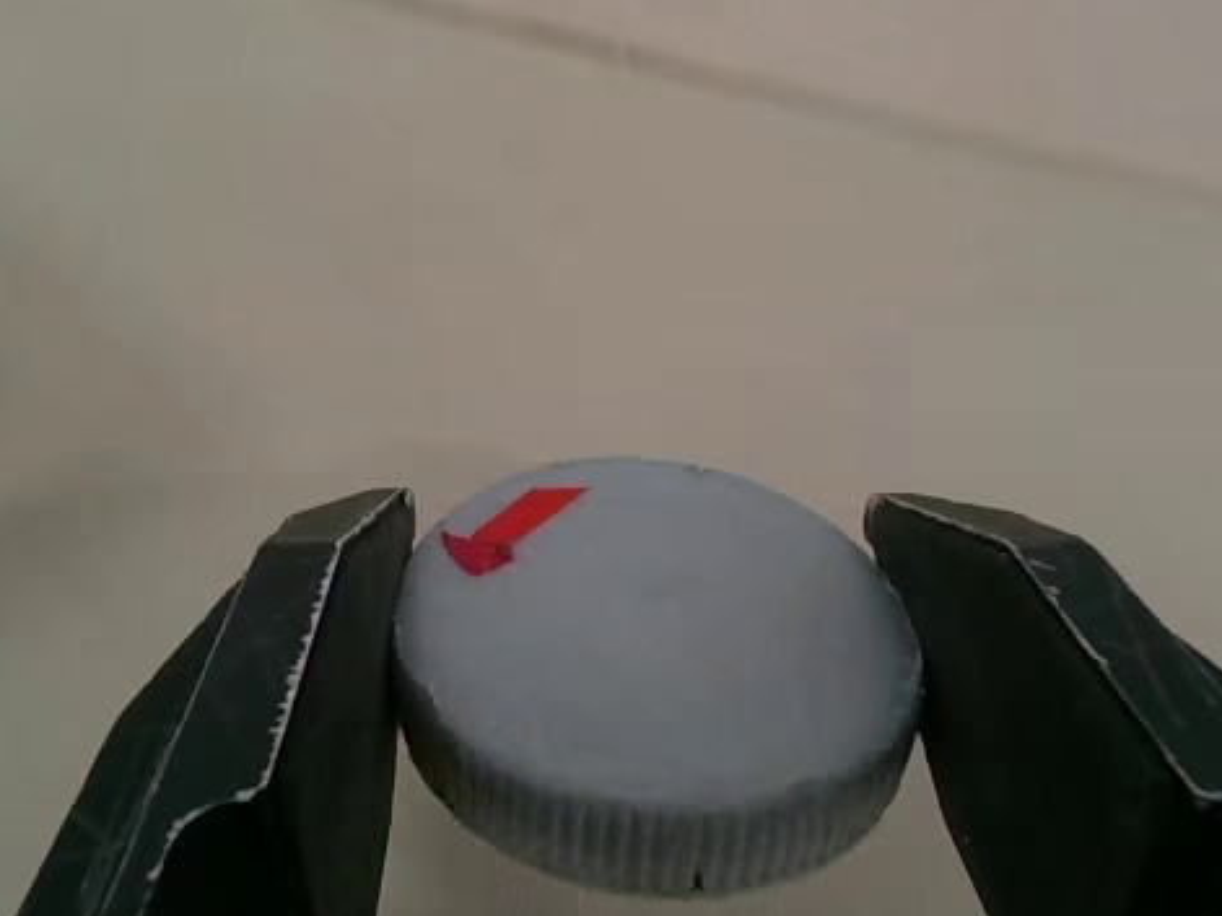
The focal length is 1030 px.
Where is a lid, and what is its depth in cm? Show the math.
Location: (652, 665)
Endpoints: (395, 655), (920, 702)
Size in the image = sqrt((920 - 395)^2 + (702 - 655)^2) = 527 px
True size: about 4.3 cm
Distance = focal length * true size / size in the image = 1030 * 4.3 / 527 = 8.4 cm
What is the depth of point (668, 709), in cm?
7.9
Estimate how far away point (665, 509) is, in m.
0.101
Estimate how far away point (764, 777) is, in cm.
7.4
